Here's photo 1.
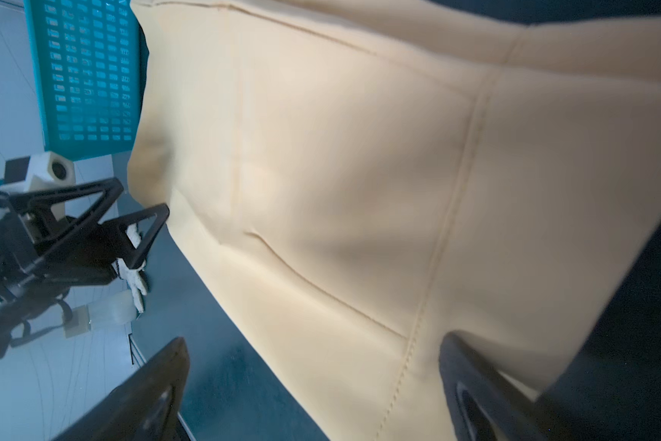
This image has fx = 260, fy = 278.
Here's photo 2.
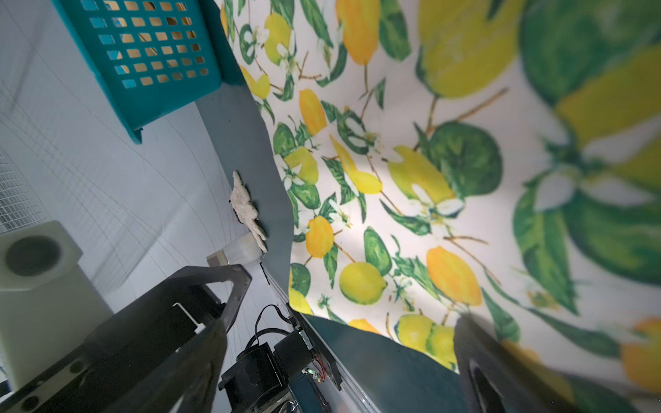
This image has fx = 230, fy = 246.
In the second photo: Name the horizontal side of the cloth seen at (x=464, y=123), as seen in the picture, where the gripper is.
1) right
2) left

2) left

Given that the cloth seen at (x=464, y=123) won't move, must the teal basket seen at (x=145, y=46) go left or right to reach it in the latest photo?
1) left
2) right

2) right

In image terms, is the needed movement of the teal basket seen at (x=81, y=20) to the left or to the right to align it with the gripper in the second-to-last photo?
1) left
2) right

2) right

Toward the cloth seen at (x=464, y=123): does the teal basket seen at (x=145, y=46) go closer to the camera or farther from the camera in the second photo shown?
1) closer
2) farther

1) closer

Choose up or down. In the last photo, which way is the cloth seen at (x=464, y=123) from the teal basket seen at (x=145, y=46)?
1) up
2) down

2) down

